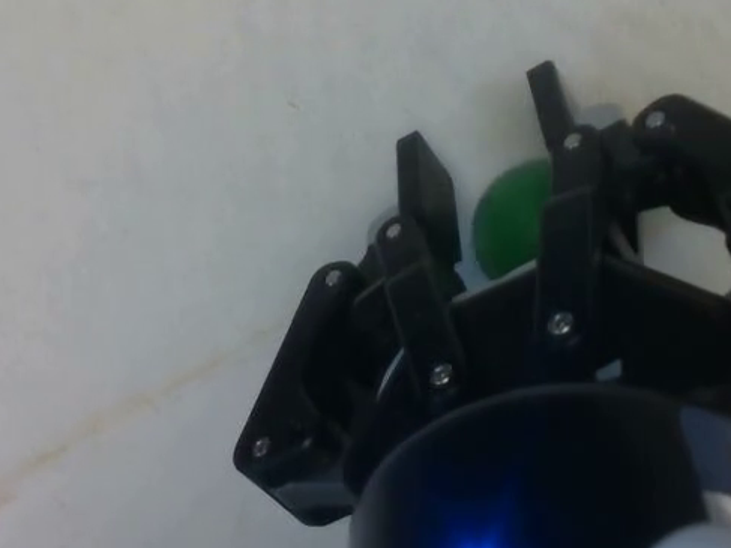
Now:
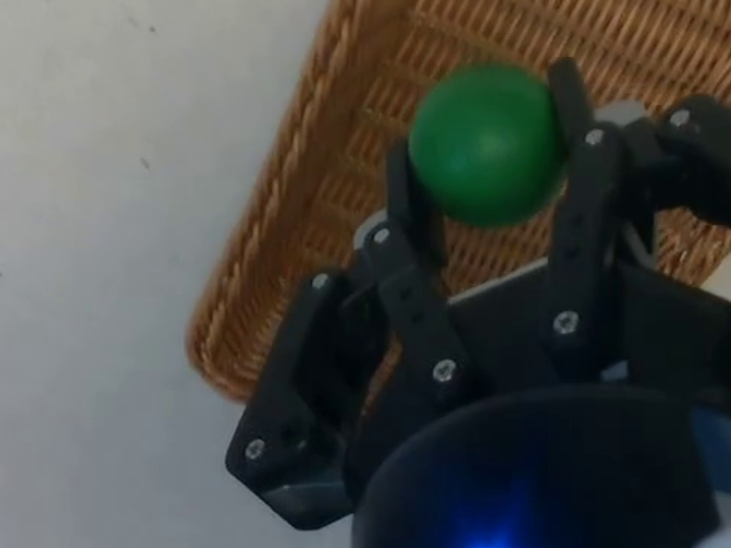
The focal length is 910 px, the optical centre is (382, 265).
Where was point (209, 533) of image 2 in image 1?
out of view
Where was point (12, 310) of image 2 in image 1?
out of view
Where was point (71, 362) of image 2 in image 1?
out of view
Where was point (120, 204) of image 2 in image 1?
out of view
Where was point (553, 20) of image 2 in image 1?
out of view
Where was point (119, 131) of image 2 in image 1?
out of view
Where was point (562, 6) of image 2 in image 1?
out of view
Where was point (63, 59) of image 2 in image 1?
out of view
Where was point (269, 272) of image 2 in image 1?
out of view
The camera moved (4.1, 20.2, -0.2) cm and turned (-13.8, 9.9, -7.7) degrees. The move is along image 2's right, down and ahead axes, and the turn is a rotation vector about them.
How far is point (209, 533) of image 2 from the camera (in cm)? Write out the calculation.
Match in image 1: out of view, so can't triangulate
Depth by eye ≈ 58.8 cm
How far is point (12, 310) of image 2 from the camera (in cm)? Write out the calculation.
Match in image 1: out of view, so can't triangulate
Depth by eye ≈ 49.8 cm
